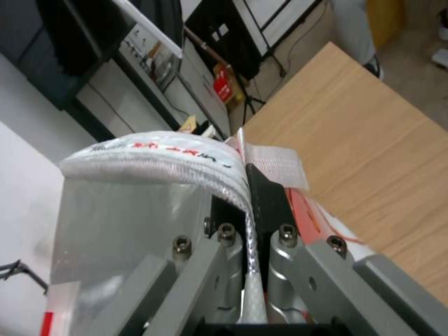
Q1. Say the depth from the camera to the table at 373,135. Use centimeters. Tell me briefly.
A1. The depth of the table at 373,135 is 40.7cm.

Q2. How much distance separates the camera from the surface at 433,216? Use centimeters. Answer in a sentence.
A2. Seen from the camera, the surface at 433,216 lies at a depth of 29.2cm.

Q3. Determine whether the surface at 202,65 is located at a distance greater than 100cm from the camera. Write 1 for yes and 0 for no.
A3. 1

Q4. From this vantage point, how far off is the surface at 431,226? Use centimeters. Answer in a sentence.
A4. Looking through the camera, the surface at 431,226 is about 28.9cm away.

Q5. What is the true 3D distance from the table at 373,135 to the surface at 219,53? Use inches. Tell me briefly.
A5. Straight-line distance, the table at 373,135 to the surface at 219,53: 93.3in.

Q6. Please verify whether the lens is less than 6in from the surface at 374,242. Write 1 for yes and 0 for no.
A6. 0

